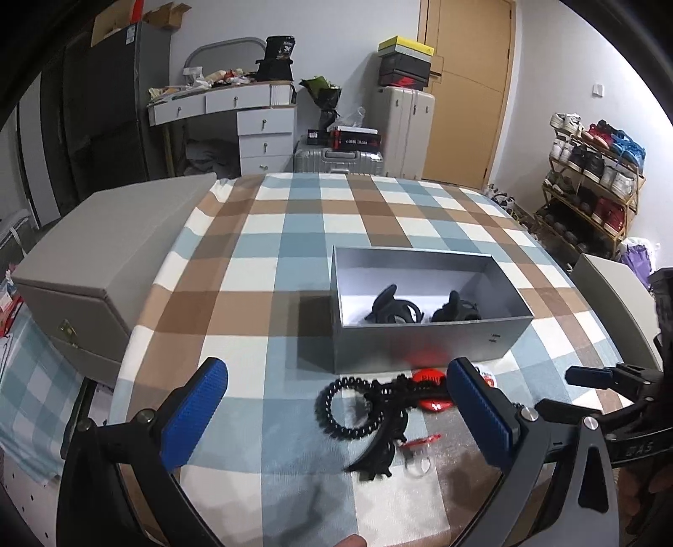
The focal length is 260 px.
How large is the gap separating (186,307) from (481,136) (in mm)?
2423

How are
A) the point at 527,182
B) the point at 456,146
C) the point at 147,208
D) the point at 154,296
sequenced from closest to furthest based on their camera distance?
the point at 154,296 → the point at 147,208 → the point at 527,182 → the point at 456,146

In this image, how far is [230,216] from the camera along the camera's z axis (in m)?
0.40

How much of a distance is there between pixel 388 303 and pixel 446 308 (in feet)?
0.20

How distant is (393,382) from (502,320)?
105 millimetres

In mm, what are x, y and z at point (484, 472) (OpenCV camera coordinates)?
(116, 146, 140)

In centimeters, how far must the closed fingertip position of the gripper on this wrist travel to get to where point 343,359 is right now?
6.6

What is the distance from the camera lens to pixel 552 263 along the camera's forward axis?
0.39m

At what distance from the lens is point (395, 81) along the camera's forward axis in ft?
3.82

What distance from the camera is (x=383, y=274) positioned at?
26.2 cm

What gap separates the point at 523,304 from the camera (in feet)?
0.66

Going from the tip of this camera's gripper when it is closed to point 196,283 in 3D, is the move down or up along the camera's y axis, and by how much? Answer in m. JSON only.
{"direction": "up", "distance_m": 0.039}

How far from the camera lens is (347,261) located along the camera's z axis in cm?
24.8

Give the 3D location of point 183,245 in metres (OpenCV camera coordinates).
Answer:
(-0.217, -0.060, 0.316)

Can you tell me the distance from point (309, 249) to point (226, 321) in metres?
0.15

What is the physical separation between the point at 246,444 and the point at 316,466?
0.173 ft

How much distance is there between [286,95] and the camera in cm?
117.0

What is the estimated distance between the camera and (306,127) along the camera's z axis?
5.230 feet

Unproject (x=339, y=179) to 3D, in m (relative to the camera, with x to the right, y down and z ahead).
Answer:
(0.006, -0.251, 0.562)

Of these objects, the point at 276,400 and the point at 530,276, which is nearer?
the point at 276,400

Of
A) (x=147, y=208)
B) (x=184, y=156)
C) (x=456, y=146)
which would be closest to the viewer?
(x=147, y=208)

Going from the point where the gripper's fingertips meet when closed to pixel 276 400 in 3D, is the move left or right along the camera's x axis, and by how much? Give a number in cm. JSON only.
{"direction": "left", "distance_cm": 4.7}

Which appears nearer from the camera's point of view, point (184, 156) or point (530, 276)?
point (530, 276)

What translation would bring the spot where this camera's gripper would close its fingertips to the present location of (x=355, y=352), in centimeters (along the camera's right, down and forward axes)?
(1.4, 1.4, 5.8)

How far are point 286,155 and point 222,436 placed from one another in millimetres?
1540

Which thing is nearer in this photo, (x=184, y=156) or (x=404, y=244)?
(x=404, y=244)

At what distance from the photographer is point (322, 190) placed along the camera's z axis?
50.1 centimetres
